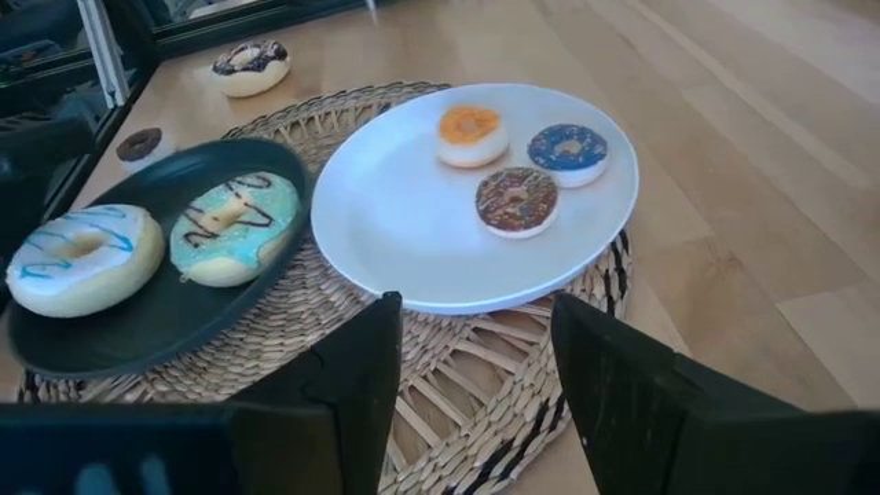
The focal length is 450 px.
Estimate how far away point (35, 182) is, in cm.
26.0
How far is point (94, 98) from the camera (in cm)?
55.0
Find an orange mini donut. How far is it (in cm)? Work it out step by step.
Position in the image: (475, 139)
Edges: (439, 136), (508, 136)
Size in the image = 508 − 439 = 69 px
Real size ≈ 4.5 cm
Depth = focal length × real size / size in the image = 450 × 4.5 / 69 = 29.3 cm
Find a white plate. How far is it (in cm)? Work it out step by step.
Position in the image: (404, 239)
Edges: (312, 227), (637, 170)
Size in the image = √((637 − 312)² + (227 − 170)²) = 330 px
Real size ≈ 19.2 cm
Depth = focal length × real size / size in the image = 450 × 19.2 / 330 = 26.2 cm
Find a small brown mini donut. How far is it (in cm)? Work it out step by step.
Position in the image: (517, 194)
Edges: (476, 203), (556, 203)
Size in the image = 556 − 476 = 80 px
Real size ≈ 4.5 cm
Depth = focal length × real size / size in the image = 450 × 4.5 / 80 = 25.3 cm
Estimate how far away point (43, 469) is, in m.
0.03
